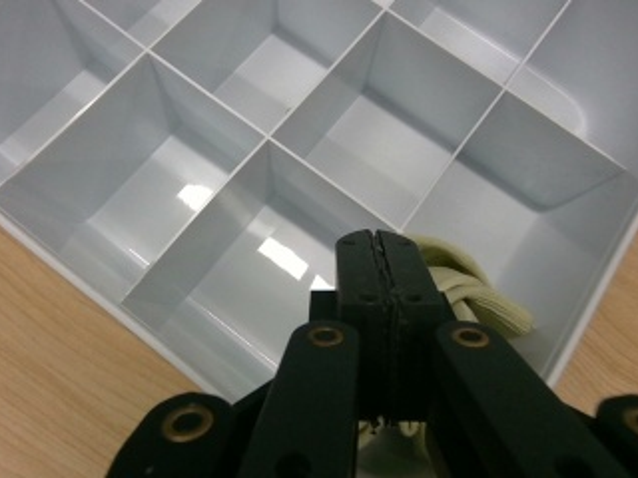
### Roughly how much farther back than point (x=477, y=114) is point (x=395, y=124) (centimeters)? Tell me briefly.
3.4 centimeters, approximately.

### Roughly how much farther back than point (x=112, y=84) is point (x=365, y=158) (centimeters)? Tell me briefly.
5.4 centimeters, approximately.

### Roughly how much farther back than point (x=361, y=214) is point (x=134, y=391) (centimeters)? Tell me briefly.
2.7 centimeters, approximately.

